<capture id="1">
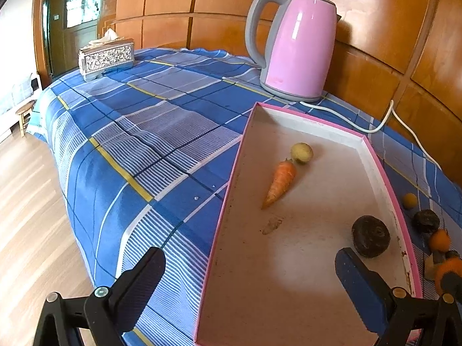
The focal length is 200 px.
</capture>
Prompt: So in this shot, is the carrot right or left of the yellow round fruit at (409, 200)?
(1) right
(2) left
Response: 2

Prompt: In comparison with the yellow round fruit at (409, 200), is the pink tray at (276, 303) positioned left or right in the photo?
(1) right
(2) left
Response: 2

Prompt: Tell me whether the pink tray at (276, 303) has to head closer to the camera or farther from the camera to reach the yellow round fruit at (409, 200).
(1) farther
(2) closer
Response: 1

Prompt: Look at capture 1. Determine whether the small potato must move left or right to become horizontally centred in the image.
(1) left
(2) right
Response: 1

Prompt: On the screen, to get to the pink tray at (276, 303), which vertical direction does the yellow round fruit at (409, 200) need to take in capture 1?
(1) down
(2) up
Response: 1

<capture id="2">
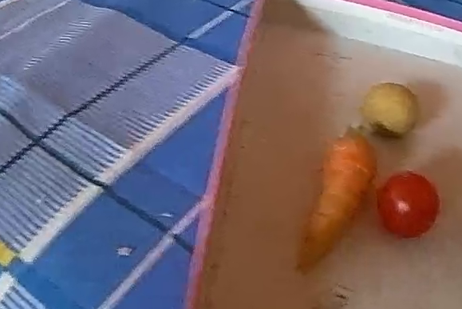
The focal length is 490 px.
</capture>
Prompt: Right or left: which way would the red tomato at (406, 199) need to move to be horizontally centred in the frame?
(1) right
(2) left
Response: 2

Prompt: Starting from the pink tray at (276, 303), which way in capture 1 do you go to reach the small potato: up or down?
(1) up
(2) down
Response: 1

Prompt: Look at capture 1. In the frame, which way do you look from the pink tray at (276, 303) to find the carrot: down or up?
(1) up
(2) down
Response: 1

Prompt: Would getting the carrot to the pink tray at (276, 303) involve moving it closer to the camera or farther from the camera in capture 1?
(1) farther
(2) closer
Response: 2

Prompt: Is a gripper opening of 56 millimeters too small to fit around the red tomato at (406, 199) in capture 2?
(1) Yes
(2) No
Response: 2

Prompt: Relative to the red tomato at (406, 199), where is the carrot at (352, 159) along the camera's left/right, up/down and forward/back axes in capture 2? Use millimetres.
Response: 19 millimeters to the left / 15 millimeters up / 9 millimeters forward.

